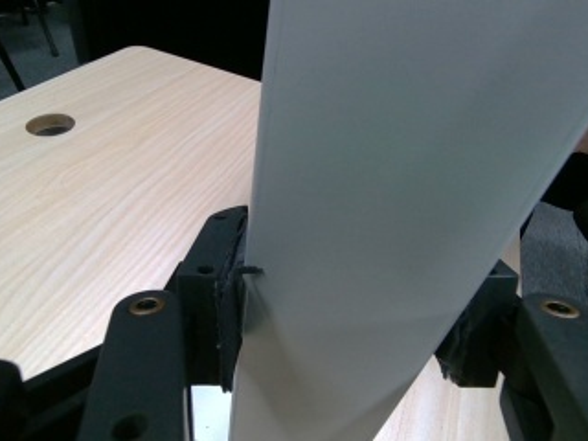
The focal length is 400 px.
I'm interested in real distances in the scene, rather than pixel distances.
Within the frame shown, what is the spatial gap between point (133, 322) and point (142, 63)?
0.609 meters

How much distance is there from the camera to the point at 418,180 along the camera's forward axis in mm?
64

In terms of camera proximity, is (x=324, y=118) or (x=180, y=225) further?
(x=180, y=225)

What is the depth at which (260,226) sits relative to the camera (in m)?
0.075

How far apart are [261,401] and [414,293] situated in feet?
0.189

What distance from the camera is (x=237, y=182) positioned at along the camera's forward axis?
0.414 meters

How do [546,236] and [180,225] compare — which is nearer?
[180,225]

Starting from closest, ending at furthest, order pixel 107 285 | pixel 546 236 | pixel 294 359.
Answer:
pixel 294 359 < pixel 107 285 < pixel 546 236

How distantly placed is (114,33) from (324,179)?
1620 millimetres

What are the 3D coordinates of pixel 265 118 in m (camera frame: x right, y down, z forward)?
(-0.004, -0.016, 0.063)

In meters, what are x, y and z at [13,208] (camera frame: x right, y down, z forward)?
(-0.246, -0.011, 0.349)

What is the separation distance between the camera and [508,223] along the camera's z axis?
0.213 feet

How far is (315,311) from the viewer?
0.084m

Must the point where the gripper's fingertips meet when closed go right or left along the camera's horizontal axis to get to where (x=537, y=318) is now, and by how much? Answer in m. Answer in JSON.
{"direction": "right", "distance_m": 0.032}

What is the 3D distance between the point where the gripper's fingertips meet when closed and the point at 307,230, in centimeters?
4.1

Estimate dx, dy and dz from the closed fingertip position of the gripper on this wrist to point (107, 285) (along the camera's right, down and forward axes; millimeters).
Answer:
(-153, 42, 191)

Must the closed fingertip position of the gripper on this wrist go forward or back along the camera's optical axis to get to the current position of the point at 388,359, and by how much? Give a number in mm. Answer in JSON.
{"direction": "back", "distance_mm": 25}

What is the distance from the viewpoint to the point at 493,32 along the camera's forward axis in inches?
1.98

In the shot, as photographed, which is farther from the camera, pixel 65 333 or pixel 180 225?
pixel 180 225

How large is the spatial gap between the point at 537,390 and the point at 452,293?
0.021 metres

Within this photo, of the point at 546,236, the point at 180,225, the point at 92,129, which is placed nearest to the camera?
the point at 180,225

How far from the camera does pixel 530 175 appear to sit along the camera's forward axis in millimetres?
60

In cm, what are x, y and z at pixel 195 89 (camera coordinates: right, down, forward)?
(-13.5, -18.1, 54.9)

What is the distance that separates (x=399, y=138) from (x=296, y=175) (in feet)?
0.058

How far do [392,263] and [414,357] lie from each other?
0.087ft

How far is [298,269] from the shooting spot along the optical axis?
0.258ft

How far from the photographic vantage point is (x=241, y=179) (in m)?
0.417
